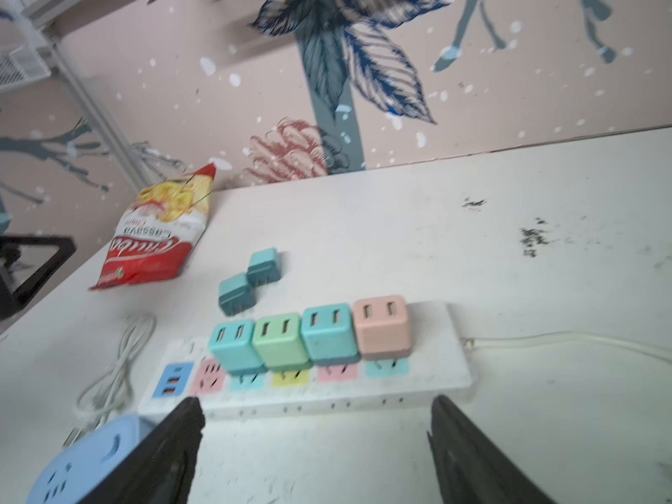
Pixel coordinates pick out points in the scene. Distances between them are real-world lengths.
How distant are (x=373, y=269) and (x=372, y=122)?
0.323 meters

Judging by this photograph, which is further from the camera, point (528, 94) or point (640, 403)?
point (528, 94)

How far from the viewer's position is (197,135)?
665mm

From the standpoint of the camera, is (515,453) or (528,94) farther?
(528,94)

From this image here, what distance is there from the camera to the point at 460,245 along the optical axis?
0.357 meters

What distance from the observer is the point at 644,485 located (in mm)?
182

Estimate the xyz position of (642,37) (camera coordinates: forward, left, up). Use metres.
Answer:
(0.408, -0.411, 0.272)

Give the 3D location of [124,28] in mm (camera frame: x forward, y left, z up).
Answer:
(545, 437, 432)

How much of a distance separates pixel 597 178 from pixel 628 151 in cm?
7.6

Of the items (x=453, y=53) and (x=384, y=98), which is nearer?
(x=453, y=53)

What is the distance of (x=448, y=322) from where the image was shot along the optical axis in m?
0.251

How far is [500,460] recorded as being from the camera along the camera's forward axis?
0.070 m

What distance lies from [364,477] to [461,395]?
3.60 inches

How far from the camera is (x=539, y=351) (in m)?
0.247

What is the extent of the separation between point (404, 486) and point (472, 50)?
54.5 cm

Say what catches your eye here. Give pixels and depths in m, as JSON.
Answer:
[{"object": "pink socket", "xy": [211, 376], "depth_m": 0.269}, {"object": "long power strip", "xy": [437, 371], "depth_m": 0.224}]

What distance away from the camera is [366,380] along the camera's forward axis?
232mm

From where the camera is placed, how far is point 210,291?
1.349 ft
